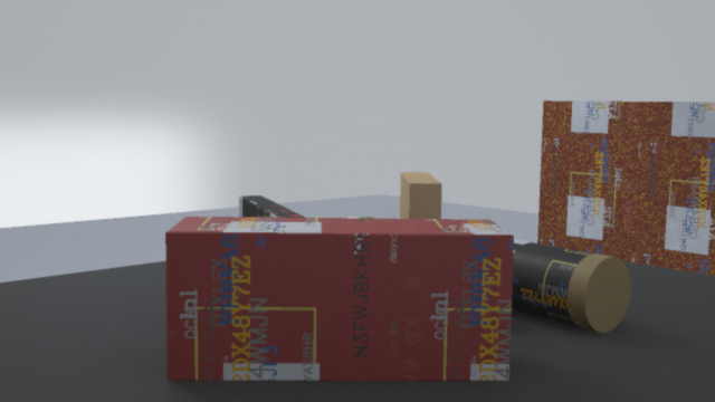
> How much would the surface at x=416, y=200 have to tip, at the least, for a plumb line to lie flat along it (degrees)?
~0 deg.
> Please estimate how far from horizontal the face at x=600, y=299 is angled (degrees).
~90 deg.
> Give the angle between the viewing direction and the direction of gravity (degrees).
~83 deg.
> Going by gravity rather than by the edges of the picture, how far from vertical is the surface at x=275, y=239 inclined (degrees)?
~2 deg.
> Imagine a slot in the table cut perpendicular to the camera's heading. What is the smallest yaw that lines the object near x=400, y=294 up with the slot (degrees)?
~2 deg.
